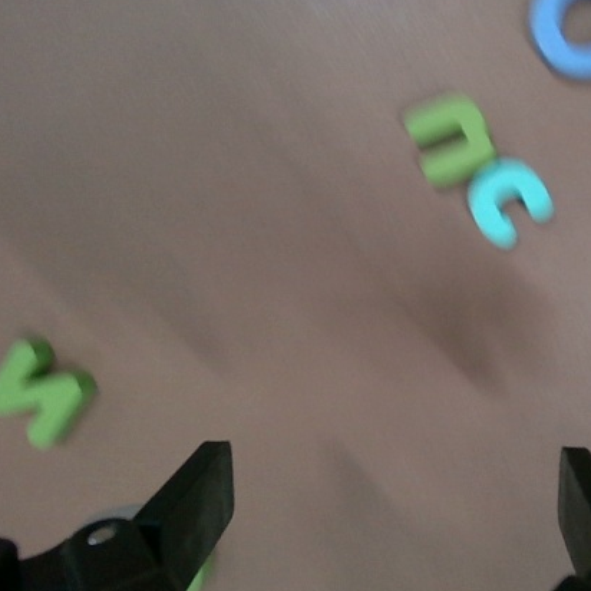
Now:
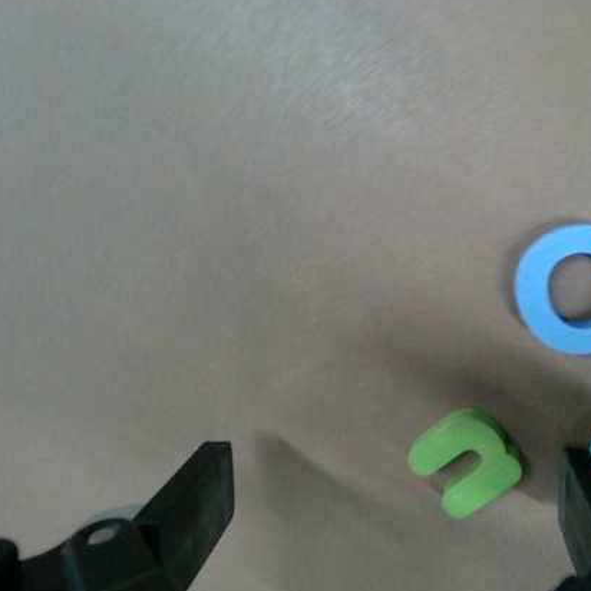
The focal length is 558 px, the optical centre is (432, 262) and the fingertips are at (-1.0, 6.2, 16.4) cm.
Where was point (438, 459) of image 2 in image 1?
[430, 127]
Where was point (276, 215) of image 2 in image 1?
out of view
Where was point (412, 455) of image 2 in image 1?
[410, 118]
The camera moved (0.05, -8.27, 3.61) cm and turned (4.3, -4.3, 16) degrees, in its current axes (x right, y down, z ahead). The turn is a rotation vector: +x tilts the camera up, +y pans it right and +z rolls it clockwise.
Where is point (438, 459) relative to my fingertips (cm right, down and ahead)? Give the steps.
Match in image 1: (430, 127)
Lens distortion: small
Corrected for the turn = (430, 127) rotated by (-4.3, 4.3, -16) degrees = (440, 170)
Shift in y = 170 - 459 = -289 px
Pixels from centre = 170 - 262 = -92 px
Depth = (focal length · move down - pixels from centre · move ahead) / shift = (558 · (-8.27) - (-92) · 3.61) / (-289) = (-4614.66 - (-332.12)) / (-289) = -4282.54 / (-289) = 14.8 cm
Right of the camera = (x - centre x) · depth / focal length = (438 - 432) · 14.8 / 558 = 0.2 cm
Down from the camera = (y - centre y) · depth / focal length = (459 - 262) · 14.8 / 558 = 5.2 cm
From the fingertips = (right, down, depth) - fingertips = (0.2, 5.2, 14.8) - (-1.0, 6.2, 16.4) = (1.2, -1.0, -1.6) cm
Between the fingers? maybe
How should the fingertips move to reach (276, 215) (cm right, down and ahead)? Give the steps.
Match in image 1: out of view, so can't triangulate
Depth ≈ 15.3 cm
Right of the camera = (x - centre x) · depth / focal length = (276 - 432) · 15.3 / 558 = -4.3 cm
Down from the camera = (y - centre y) · depth / focal length = (215 - 262) · 15.3 / 558 = -1.3 cm
From the fingertips = (right, down, depth) - fingertips = (-4.3, -1.3, 15.3) - (-1.0, 6.2, 16.4) = (-3.3, -7.5, -1.1) cm
Between the fingers? no
